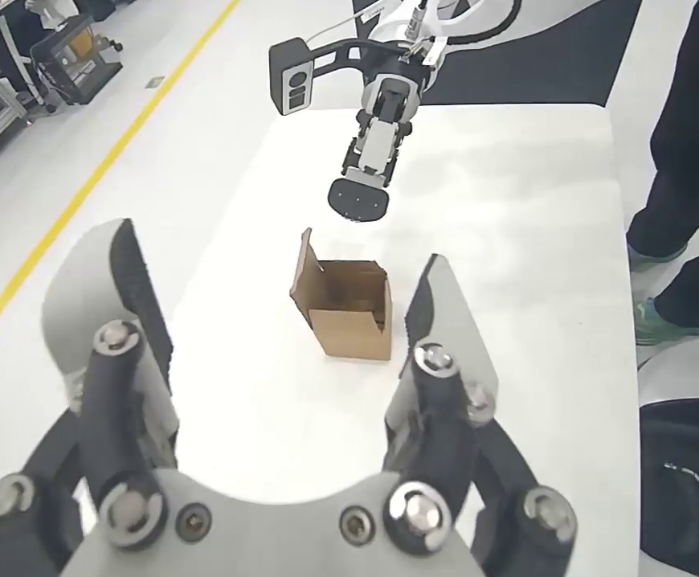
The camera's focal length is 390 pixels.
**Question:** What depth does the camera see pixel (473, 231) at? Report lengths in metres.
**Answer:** 0.578 metres.

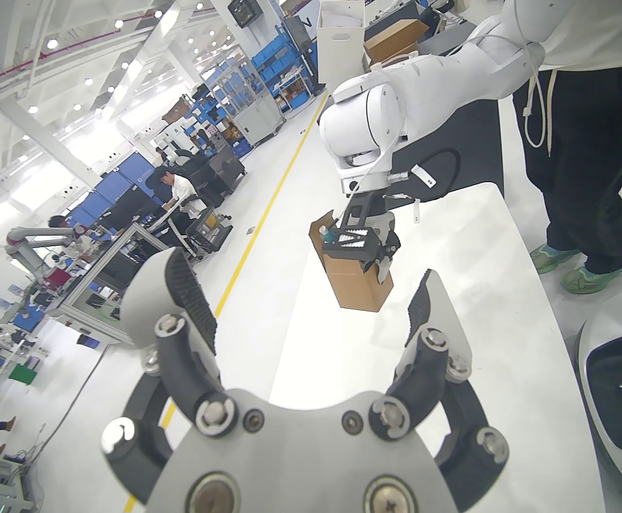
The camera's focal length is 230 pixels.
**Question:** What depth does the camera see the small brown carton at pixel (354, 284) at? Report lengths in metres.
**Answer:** 0.403 metres.

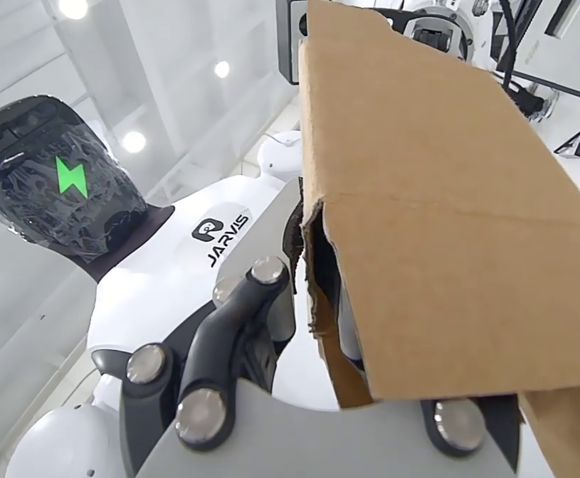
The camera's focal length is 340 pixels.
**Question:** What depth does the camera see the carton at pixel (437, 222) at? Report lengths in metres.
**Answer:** 0.081 metres.

